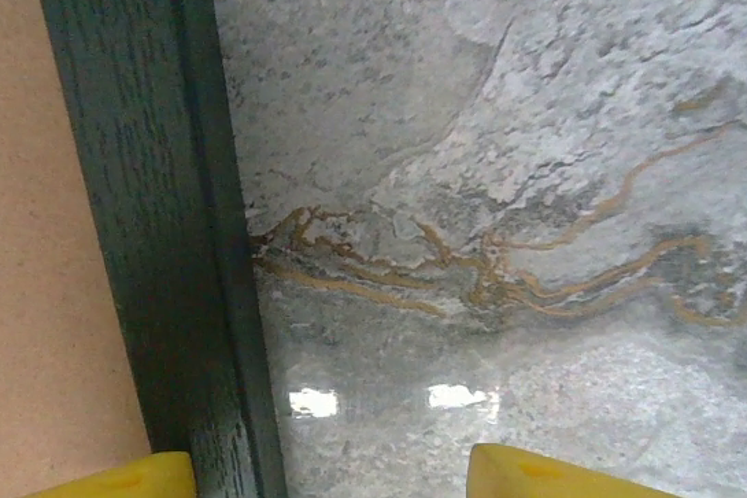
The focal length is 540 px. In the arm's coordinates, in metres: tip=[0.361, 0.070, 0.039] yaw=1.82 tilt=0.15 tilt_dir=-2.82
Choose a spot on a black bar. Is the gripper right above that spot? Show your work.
Black bar: pixel (126, 6)
Where the gripper would land: (331, 398)
Gap right in the image: about -0.027 m
Gap up in the image: about 0.076 m
Image right, in the arm's axes = (cos(yaw), sin(yaw)) = (cos(1.82), sin(1.82)) = (-0.247, 0.969)
Image up, in the arm's axes = (-sin(yaw), cos(yaw)) = (-0.969, -0.247)
Move = gap right * image right + gap up * image up = -0.027 * (-0.247, 0.969) + 0.076 * (-0.969, -0.247) = (-0.067, -0.045) m
Goal = tip + move = (0.361, 0.070) + (-0.067, -0.045) = (0.294, 0.025) m
Length of the move = sqrt((-0.067)^2 + (-0.045)^2) = 0.081 m
Lined up (within 0.02 m)? 0.081 >= 0.02, so no
